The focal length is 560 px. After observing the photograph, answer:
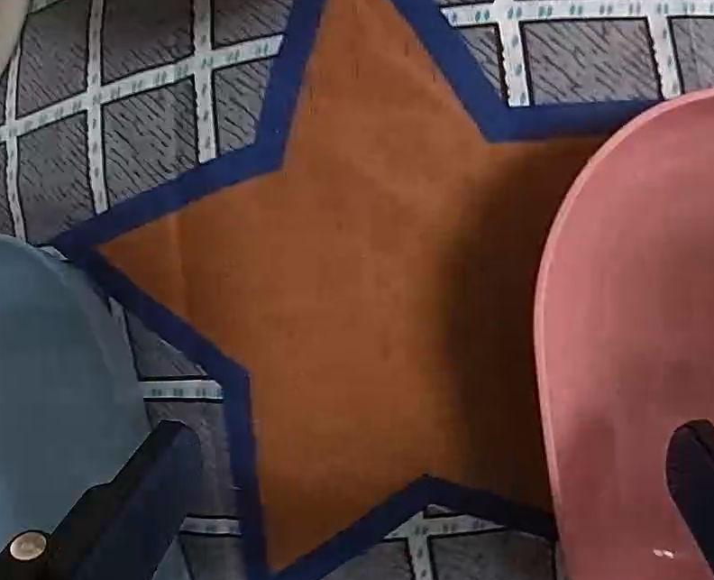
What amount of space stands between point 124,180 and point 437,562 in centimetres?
14.6

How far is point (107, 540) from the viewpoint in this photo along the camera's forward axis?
7.4cm

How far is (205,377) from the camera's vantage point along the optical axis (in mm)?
156

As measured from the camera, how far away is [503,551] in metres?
0.14

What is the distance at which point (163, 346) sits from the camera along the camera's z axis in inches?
6.25

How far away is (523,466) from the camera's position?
13.8 centimetres

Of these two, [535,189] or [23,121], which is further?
[23,121]

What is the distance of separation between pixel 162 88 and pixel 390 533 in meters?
0.14

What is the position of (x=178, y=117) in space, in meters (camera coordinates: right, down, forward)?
(-0.053, -0.049, 0.150)

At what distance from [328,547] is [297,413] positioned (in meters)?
0.04

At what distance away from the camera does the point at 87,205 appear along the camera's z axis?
0.16 metres

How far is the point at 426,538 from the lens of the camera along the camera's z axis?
0.481 feet

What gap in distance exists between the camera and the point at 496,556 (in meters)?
0.14

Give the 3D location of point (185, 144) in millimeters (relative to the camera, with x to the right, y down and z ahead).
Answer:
(-50, -41, 150)

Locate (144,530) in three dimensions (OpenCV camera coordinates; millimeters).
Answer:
(-38, 42, 86)

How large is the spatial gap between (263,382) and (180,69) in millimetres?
93

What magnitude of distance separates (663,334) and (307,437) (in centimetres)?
9.8

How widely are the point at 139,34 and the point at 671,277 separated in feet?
0.55

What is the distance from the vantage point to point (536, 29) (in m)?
0.12

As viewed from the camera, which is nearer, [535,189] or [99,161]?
[535,189]

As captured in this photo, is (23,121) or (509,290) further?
(23,121)
